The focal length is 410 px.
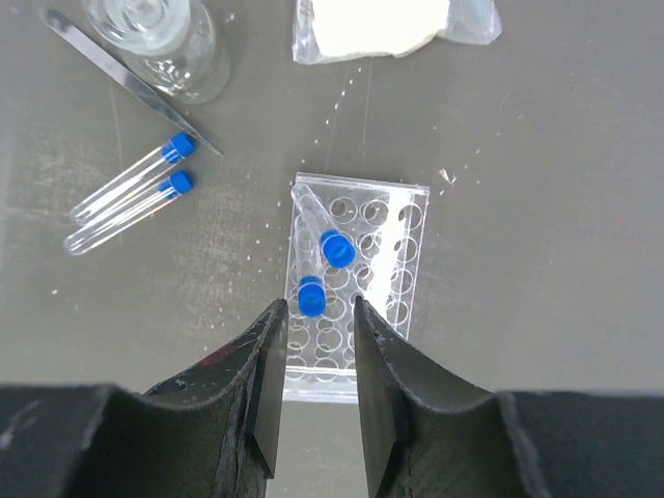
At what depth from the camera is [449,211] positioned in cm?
26.7

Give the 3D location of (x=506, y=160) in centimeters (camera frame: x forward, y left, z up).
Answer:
(26.5, -11.5, 6.1)

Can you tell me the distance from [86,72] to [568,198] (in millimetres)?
313

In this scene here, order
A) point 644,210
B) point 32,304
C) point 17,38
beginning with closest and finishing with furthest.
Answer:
point 17,38
point 32,304
point 644,210

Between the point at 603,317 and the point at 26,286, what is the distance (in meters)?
0.390

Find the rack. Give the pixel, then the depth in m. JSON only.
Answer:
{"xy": [400, 269], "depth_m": 0.270}

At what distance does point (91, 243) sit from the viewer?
9.78 inches

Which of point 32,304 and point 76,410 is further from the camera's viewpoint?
point 32,304

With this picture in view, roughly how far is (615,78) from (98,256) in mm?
351

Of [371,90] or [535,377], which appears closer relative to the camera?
[371,90]

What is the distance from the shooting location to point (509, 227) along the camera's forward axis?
0.273 meters

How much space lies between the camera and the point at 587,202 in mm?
276

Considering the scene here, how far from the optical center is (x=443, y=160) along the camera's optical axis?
0.261 metres

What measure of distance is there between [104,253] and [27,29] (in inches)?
5.18

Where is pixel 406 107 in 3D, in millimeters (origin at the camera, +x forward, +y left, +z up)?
(253, -46, 91)

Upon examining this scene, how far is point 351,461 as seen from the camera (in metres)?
0.292

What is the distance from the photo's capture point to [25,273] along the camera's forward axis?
24.7 cm

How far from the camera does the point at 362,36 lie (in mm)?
232
